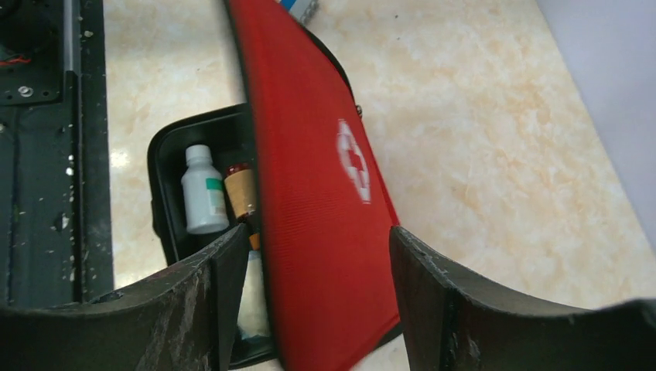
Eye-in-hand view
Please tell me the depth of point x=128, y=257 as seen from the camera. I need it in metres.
0.389 m
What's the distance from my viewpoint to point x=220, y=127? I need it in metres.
0.383 m
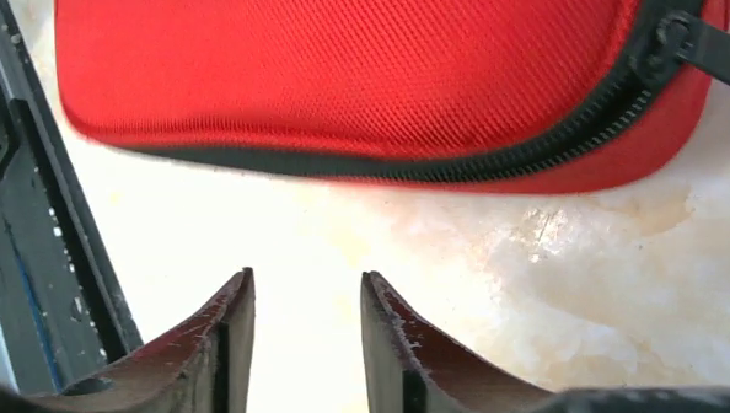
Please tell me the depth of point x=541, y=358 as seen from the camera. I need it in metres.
0.209 m
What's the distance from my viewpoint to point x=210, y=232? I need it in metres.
0.308 m
